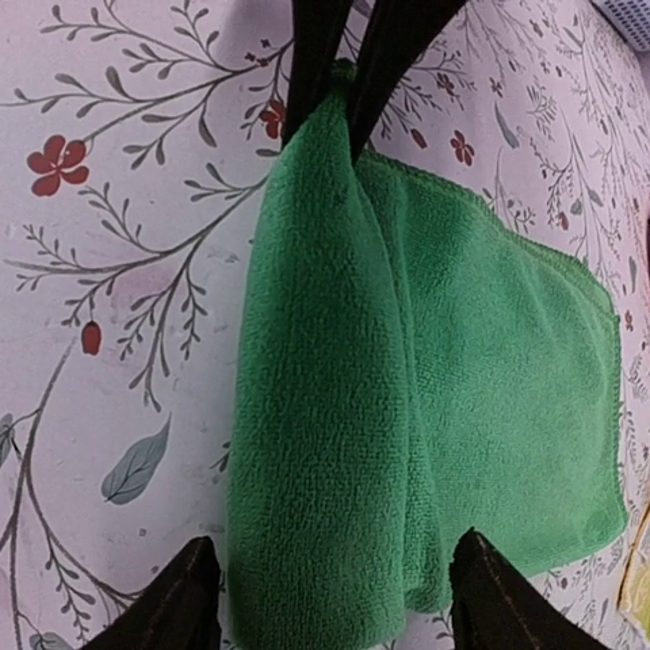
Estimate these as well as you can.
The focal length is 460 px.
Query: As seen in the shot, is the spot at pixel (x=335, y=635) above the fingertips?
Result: no
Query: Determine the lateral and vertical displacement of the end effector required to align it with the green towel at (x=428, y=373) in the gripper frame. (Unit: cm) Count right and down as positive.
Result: [+3, -1]
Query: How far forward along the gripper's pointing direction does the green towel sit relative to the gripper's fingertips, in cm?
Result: 7
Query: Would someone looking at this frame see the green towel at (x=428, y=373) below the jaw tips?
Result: no
